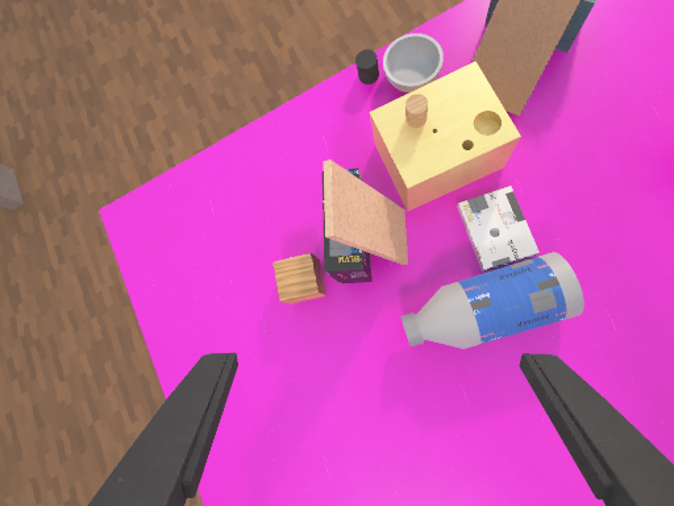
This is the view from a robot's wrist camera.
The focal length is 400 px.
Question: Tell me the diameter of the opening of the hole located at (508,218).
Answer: 0.6 in

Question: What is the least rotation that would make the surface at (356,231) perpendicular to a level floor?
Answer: 21 deg

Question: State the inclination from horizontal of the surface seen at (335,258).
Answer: 0 deg

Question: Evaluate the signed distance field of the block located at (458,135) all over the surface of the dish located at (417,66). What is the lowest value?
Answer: 1.1 in

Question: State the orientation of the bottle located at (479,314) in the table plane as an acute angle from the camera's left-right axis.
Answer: 16 deg

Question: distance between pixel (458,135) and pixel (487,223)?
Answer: 3.8 in

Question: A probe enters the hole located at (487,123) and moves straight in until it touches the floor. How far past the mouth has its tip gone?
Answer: 0.5 in

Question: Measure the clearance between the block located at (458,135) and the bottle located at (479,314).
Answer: 3.6 in

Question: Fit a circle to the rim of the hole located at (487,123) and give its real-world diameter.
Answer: 1.0 in

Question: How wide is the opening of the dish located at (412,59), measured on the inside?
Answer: 2.3 in

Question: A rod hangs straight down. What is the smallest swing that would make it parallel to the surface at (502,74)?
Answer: 52 deg

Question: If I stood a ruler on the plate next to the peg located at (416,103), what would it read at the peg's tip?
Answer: 1.0 in

